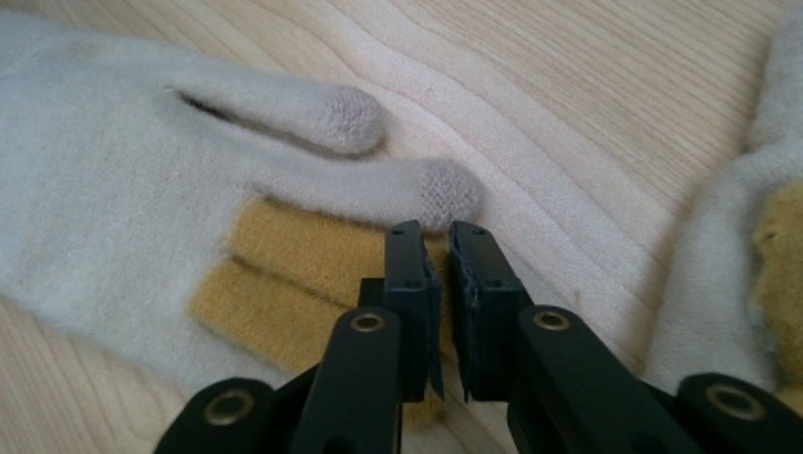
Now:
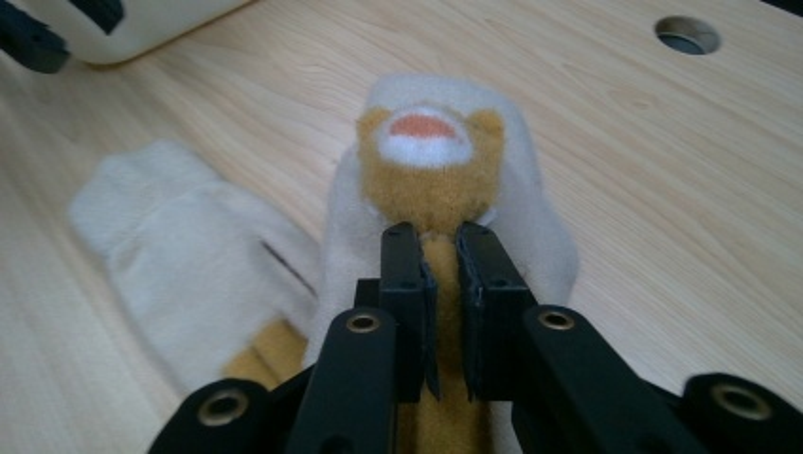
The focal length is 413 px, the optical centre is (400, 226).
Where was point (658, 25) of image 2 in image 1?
out of view
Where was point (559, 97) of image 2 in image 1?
out of view
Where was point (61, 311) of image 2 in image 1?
out of view
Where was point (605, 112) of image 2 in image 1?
out of view
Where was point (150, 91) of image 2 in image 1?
out of view
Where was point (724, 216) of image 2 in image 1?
out of view
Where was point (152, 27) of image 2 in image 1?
out of view
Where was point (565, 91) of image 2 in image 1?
out of view
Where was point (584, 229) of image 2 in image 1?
[684, 53]
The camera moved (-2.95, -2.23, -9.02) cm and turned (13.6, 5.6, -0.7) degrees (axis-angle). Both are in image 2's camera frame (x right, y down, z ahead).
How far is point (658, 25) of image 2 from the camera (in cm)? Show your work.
In image 1: out of view, so can't triangulate
Depth by eye: about 33.0 cm
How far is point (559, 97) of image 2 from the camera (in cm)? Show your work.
In image 1: out of view, so can't triangulate
Depth by eye: about 28.8 cm
